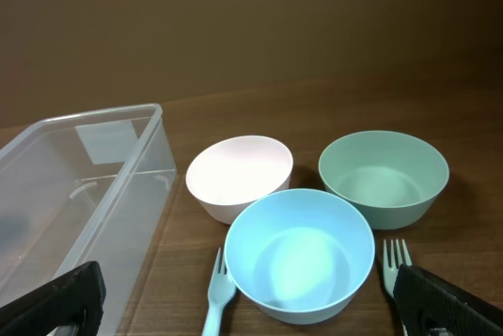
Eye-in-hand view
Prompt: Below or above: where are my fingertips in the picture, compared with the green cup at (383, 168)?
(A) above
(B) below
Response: (B) below

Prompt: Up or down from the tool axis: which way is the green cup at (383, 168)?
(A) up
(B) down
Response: (B) down

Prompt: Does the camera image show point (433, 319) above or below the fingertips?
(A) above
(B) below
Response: (B) below

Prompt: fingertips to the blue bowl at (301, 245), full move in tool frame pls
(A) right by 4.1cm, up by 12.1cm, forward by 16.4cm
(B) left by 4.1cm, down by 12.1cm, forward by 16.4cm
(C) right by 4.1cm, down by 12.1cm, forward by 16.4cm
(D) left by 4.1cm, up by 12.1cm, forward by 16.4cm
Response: (C) right by 4.1cm, down by 12.1cm, forward by 16.4cm

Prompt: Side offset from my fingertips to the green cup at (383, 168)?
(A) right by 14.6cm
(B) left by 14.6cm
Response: (A) right by 14.6cm

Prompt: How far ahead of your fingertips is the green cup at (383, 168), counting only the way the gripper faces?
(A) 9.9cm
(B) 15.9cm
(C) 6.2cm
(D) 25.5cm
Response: (D) 25.5cm

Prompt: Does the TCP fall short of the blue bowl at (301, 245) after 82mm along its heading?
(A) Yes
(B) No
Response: (A) Yes

